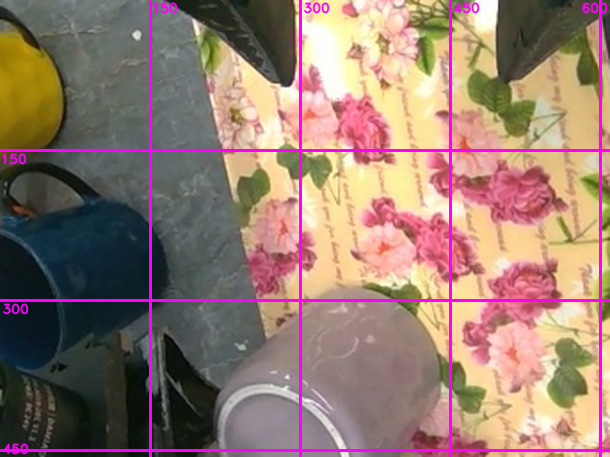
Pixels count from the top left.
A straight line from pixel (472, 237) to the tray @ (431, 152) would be 4.6 cm long.
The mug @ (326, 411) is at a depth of 30.4 cm.
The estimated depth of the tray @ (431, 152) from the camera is 33.5 cm.
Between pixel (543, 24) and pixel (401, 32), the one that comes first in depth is pixel (543, 24).
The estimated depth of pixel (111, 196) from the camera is 48.3 cm.
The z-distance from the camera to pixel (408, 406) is 33.3 cm.
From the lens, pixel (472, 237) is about 33.6 cm away.
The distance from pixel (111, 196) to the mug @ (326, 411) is 24.6 cm.
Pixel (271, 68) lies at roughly 13.3 cm from the camera.
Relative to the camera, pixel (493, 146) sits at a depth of 31.6 cm.
